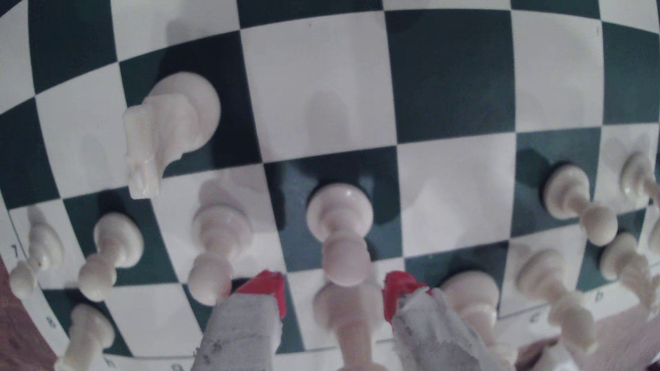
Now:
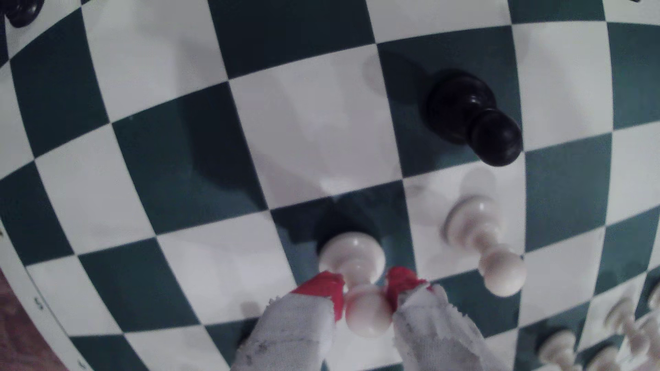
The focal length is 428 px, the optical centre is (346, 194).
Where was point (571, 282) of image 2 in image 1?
[575, 85]
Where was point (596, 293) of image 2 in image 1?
[607, 122]
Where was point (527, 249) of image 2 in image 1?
[516, 8]
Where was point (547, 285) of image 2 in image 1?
[547, 74]
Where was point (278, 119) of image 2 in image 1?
out of view
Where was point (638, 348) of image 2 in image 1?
out of view
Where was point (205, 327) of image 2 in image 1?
[122, 65]
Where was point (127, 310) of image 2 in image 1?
[50, 56]
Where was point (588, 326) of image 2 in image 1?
[602, 178]
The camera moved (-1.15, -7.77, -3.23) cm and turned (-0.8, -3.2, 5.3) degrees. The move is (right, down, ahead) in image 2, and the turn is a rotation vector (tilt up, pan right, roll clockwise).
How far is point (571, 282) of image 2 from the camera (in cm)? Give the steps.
In image 1: (575, 85)
Lens distortion: too large to triangulate
Depth by eye ≈ 14.0 cm
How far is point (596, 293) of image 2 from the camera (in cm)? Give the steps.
In image 1: (607, 122)
Lens distortion: too large to triangulate
Depth by eye ≈ 14.6 cm
